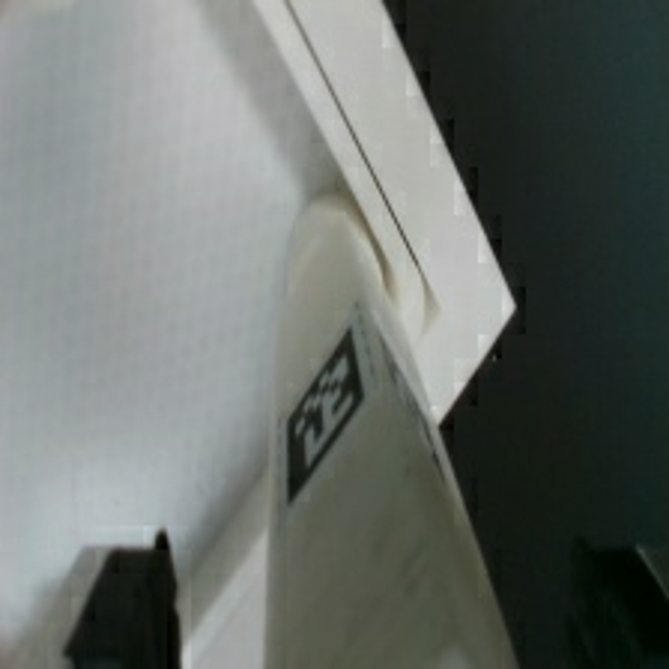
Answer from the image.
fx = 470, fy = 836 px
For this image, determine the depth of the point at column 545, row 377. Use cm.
About 21.6 centimeters.
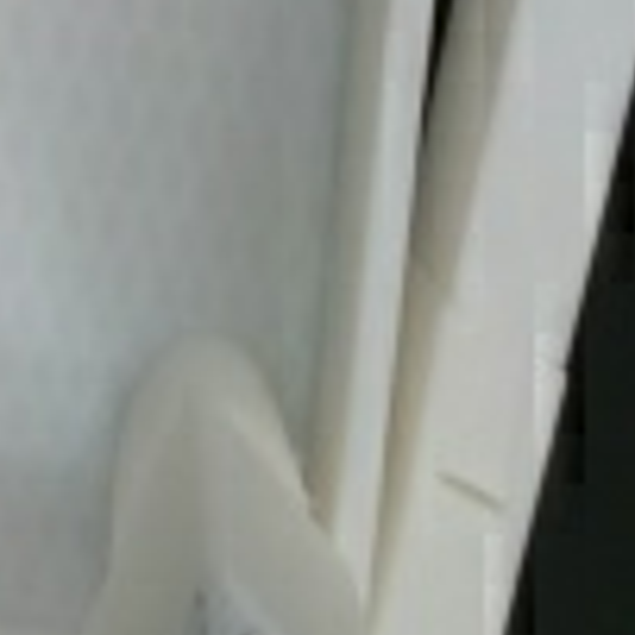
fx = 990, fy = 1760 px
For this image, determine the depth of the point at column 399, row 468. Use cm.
About 16.4 centimeters.
